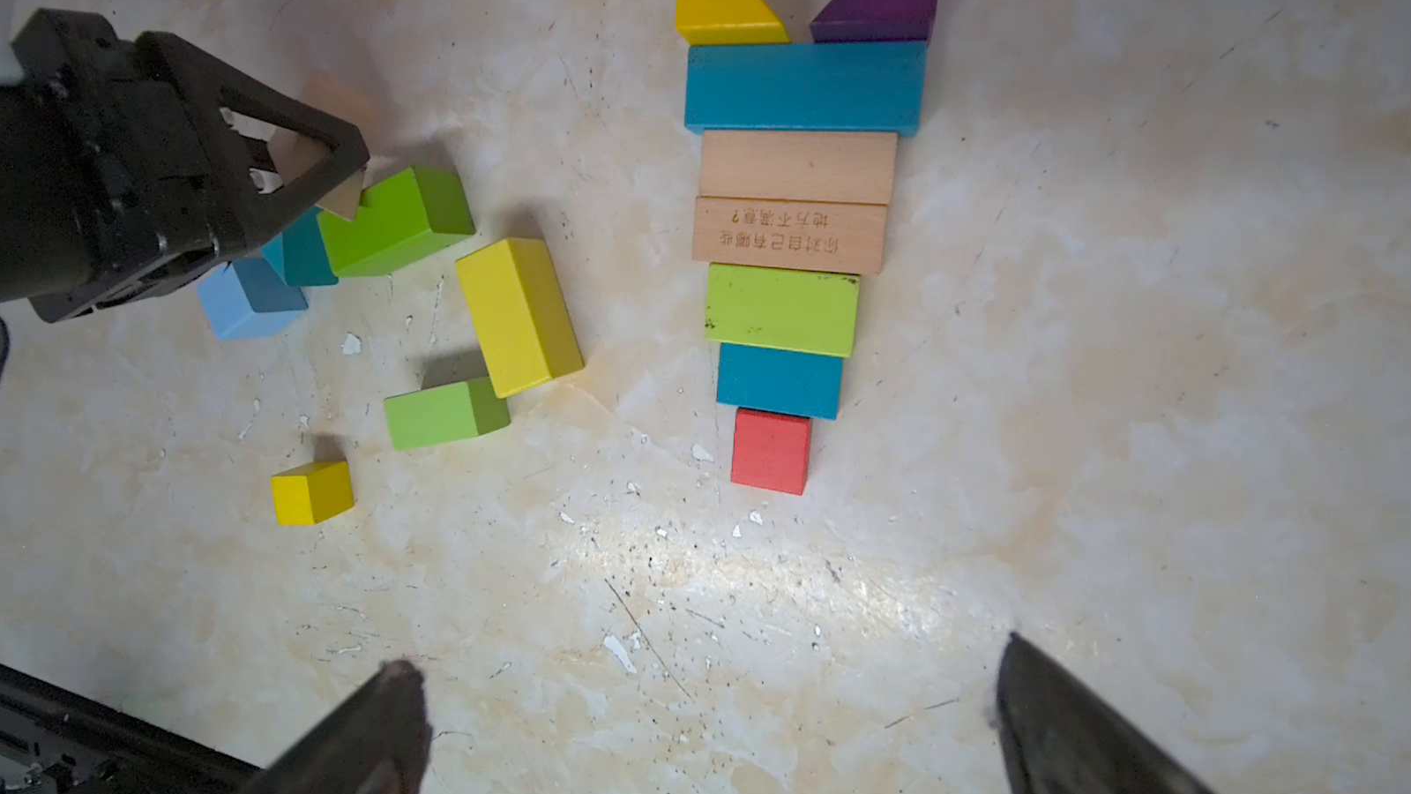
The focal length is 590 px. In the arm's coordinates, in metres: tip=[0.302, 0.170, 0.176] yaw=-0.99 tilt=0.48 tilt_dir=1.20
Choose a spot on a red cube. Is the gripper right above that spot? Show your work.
Red cube: at (771, 438)
Where the gripper would land: (829, 453)
Error right in the picture: about -0.021 m
Error up in the picture: about 0.008 m
Picture right, in the arm's axes = (cos(yaw), sin(yaw)) = (cos(-0.99), sin(-0.99)) = (0.549, -0.836)
Picture up, in the arm's axes = (-sin(yaw), cos(yaw)) = (0.836, 0.549)
Move = error right * picture right + error up * picture up = -0.021 * (0.549, -0.836) + 0.008 * (0.836, 0.549) = (-0.005, 0.022) m
Target = tip + move = (0.302, 0.170) + (-0.005, 0.022) = (0.297, 0.192) m
Length of the move = sqrt((-0.005)^2 + 0.022^2) = 0.023 m
Lined up (within 0.02 m)? 0.023 >= 0.02, so no
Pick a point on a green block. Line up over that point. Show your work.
Green block: at (771, 309)
Where the gripper would land: (829, 453)
Error right in the picture: about -0.022 m
Error up in the picture: about 0.056 m
Picture right, in the arm's axes = (cos(yaw), sin(yaw)) = (cos(-0.99), sin(-0.99)) = (0.549, -0.836)
Picture up, in the arm's axes = (-sin(yaw), cos(yaw)) = (0.836, 0.549)
Move = error right * picture right + error up * picture up = -0.022 * (0.549, -0.836) + 0.056 * (0.836, 0.549) = (0.035, 0.049) m
Target = tip + move = (0.302, 0.170) + (0.035, 0.049) = (0.337, 0.219) m
Length of the move = sqrt(0.035^2 + 0.049^2) = 0.060 m
Lined up before moving (within 0.02 m)? 0.060 >= 0.02, so no
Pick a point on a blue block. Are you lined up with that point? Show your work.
Blue block: at (806, 85)
Where the gripper would land: (829, 453)
Error right in the picture: about -0.008 m
Error up in the picture: about 0.135 m
Picture right, in the arm's axes = (cos(yaw), sin(yaw)) = (cos(-0.99), sin(-0.99)) = (0.549, -0.836)
Picture up, in the arm's axes = (-sin(yaw), cos(yaw)) = (0.836, 0.549)
Move = error right * picture right + error up * picture up = -0.008 * (0.549, -0.836) + 0.135 * (0.836, 0.549) = (0.108, 0.081) m
Target = tip + move = (0.302, 0.170) + (0.108, 0.081) = (0.410, 0.251) m
Length of the move = sqrt(0.108^2 + 0.081^2) = 0.135 m
Lined up (within 0.02 m)? 0.135 >= 0.02, so no
